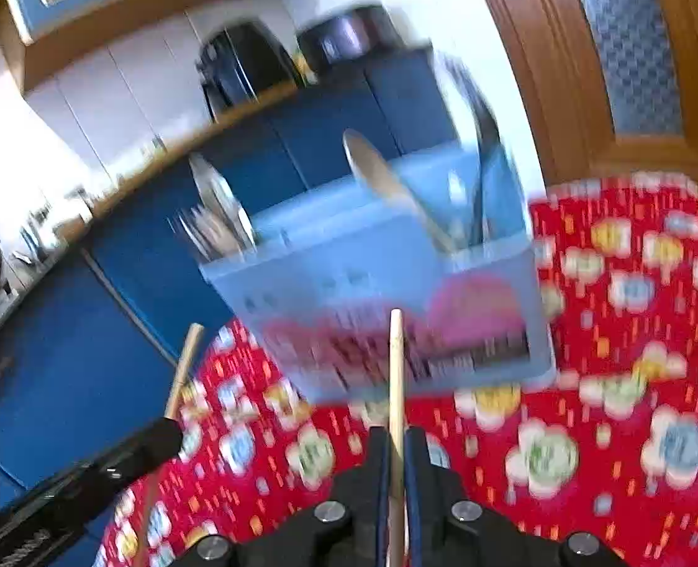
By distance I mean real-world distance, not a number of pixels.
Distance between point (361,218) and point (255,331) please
~11.9cm
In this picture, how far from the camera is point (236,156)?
About 73.0cm.
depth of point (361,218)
About 17.3cm.
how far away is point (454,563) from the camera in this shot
The camera is 5.8cm from point (454,563).
